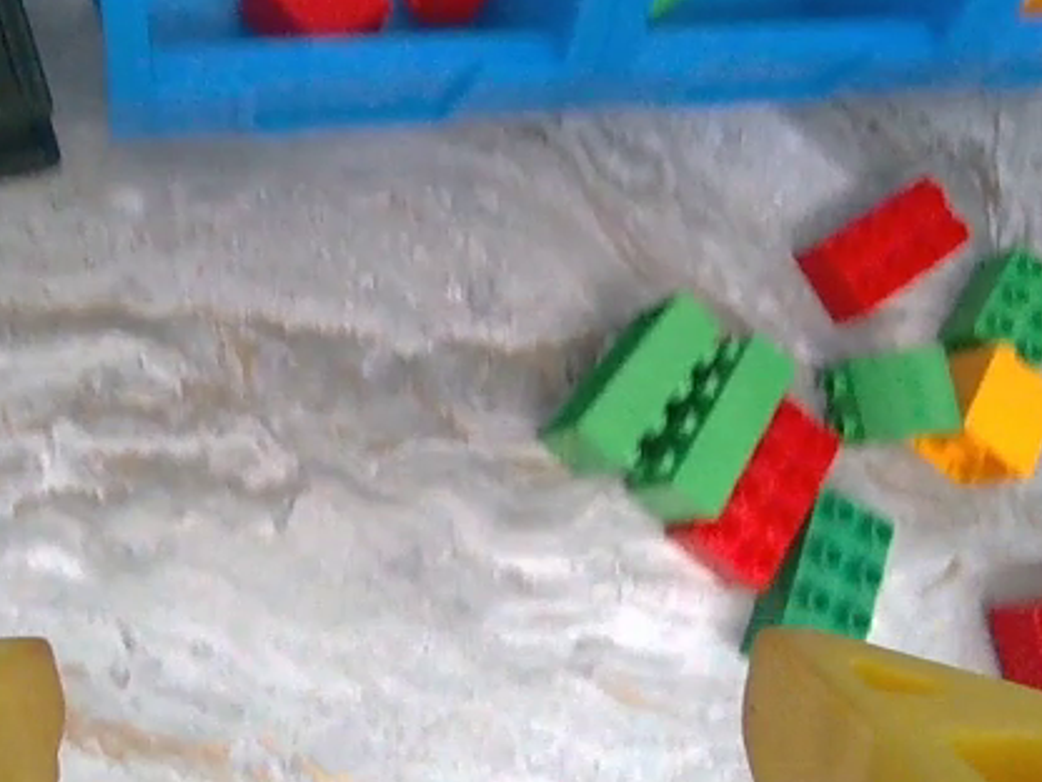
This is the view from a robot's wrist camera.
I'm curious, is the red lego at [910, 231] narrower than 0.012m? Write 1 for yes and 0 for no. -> 0
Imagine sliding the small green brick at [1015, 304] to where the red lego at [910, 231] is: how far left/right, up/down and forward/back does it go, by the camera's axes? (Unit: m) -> left: 0.043; up: 0.028; back: 0.002
